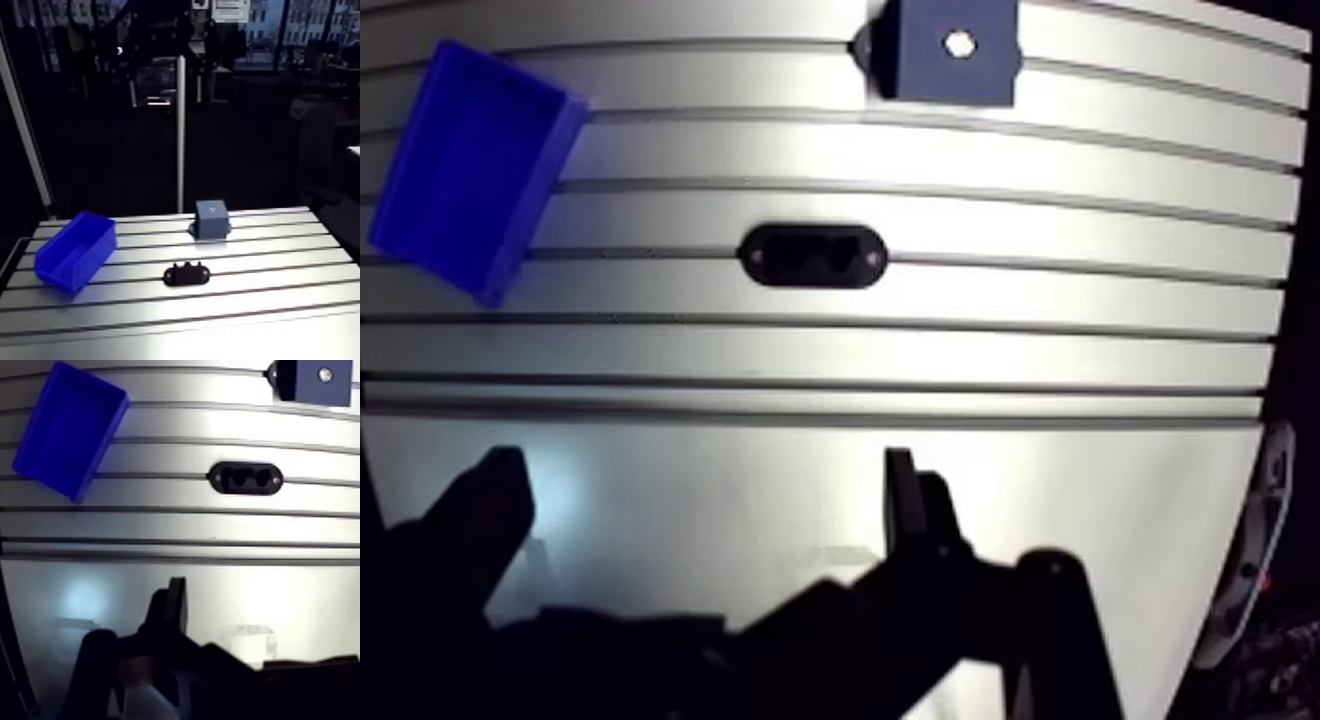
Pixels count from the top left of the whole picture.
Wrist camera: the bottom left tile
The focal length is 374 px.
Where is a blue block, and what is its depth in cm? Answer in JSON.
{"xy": [316, 378], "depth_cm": 41.2}
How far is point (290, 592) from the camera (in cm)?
58.0
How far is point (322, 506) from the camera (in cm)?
54.4
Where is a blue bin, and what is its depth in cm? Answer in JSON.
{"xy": [69, 430], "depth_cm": 48.3}
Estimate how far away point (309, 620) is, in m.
0.601
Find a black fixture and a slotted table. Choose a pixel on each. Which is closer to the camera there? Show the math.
Black fixture: at (246, 478), depth ≈ 50.5 cm
Slotted table: at (220, 564), depth ≈ 55.6 cm
Compare the depths: 50.5 < 55.6
Closer: black fixture
